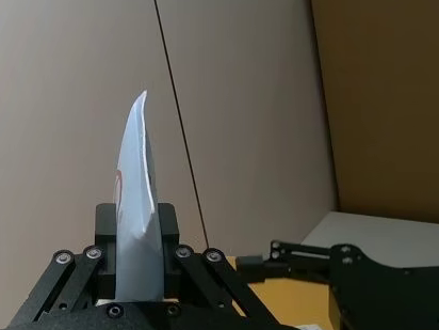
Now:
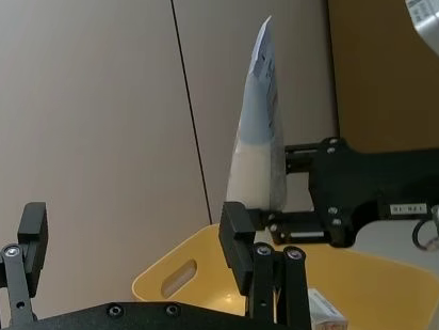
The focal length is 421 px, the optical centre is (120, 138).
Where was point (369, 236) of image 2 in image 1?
hidden
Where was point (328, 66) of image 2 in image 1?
[318, 92]
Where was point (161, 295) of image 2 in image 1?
hidden
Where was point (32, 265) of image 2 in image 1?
on the gripper
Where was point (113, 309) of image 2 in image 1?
on the gripper
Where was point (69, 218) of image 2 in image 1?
hidden
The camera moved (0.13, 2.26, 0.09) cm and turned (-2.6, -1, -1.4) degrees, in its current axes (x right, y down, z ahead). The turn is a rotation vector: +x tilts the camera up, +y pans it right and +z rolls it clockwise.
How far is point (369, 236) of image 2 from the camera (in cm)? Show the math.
In image 1: hidden, so can't triangulate
Depth ≈ 72.4 cm
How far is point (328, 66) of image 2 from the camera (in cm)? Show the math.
In image 1: (318, 92)
Lens distortion: small
With the camera's turn undone = (318, 92) rotated by (2.6, 1, 1.4) degrees = (330, 77)
Shift in y = 77 − 66 = 11 px
Pixels from centre = 77 − 138 = -61 px
Depth = (focal length × move down − pixels from centre × move ahead) / shift = (421 × 2.26 − (-61) × 0.09) / 11 = (951.46 − (-5.49)) / 11 = 956.95 / 11 = 87.0 cm
